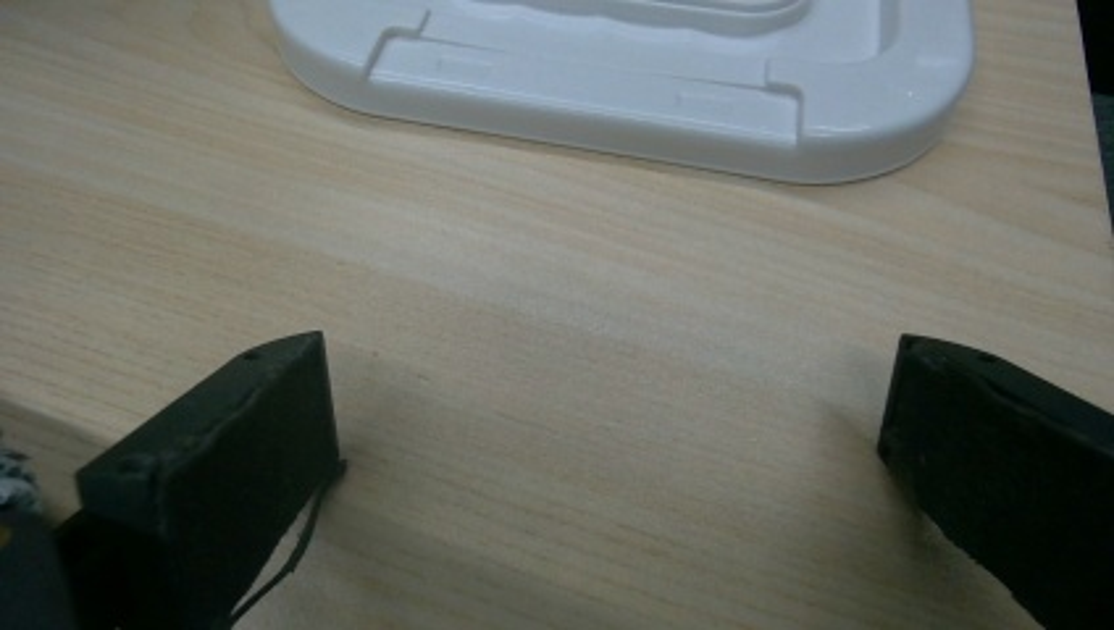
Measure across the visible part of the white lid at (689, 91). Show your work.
True span ≈ 14.4 cm
Edges: (313, 91), (962, 91)
Apparent span = 962 - 313 = 649 px
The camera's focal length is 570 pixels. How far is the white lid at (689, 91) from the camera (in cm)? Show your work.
Distance from the camera = focal length × true span / apparent span = 570 × 14.4 / 649 = 12.6 cm
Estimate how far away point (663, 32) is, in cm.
13.8
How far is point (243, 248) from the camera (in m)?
0.117
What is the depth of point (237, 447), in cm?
6.2
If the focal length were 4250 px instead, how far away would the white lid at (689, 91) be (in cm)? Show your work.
Distance from the camera = focal length × true span / apparent span = 4250 × 14.4 / 649 = 94.3 cm
